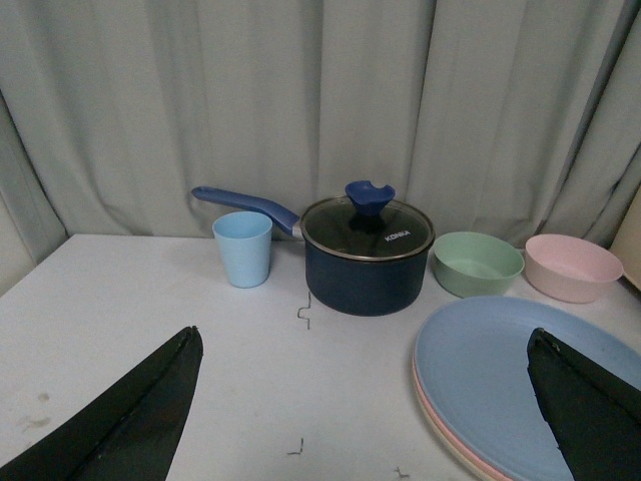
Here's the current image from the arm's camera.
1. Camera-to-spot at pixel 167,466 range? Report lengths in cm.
Approx. 8.5 centimeters.
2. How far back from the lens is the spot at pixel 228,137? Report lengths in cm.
Approx. 53.0 centimeters.
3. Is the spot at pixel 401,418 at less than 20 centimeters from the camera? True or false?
False.
